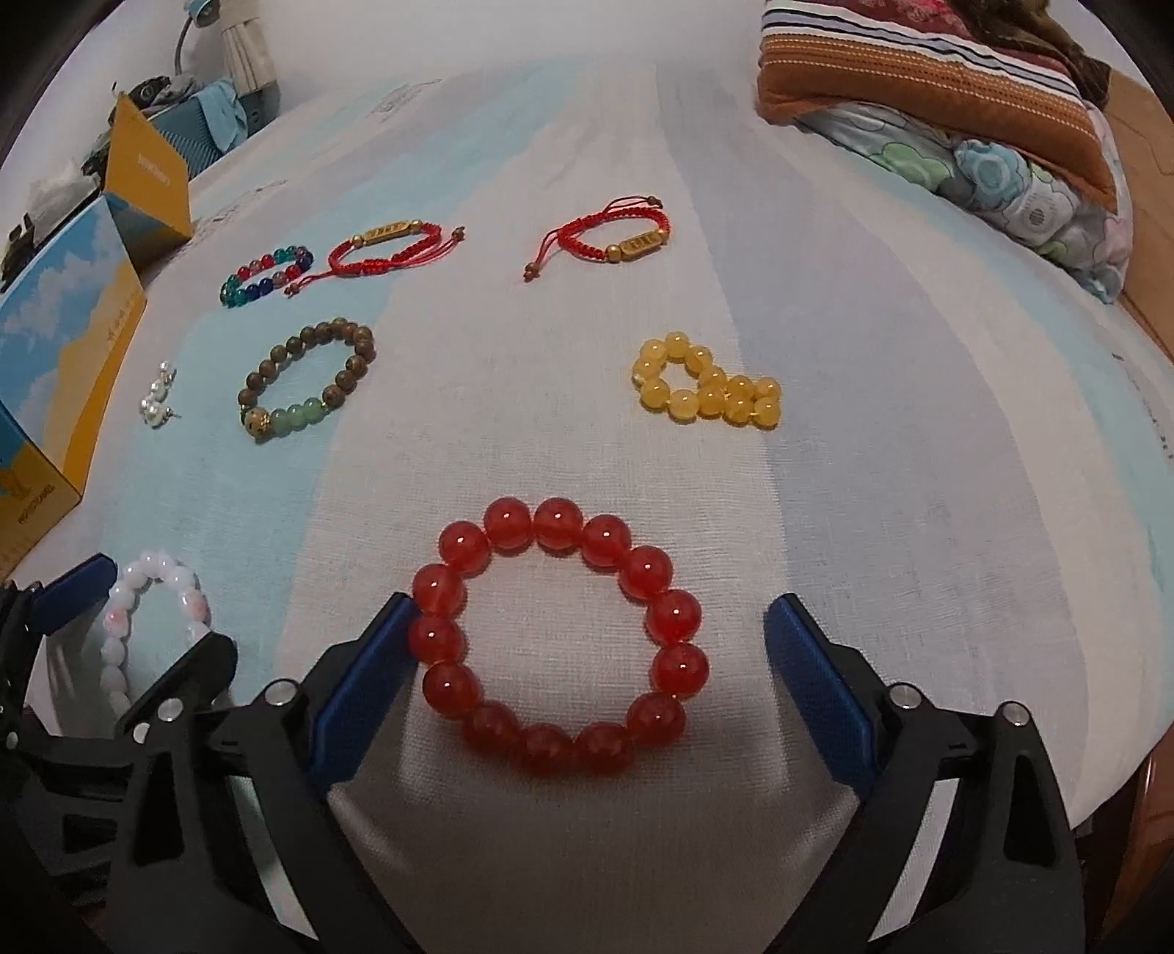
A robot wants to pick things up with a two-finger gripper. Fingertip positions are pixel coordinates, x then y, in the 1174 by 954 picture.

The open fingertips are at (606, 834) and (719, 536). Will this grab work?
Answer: No

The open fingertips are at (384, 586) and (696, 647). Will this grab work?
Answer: No

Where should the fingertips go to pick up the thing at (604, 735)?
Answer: [[384, 673], [720, 578]]

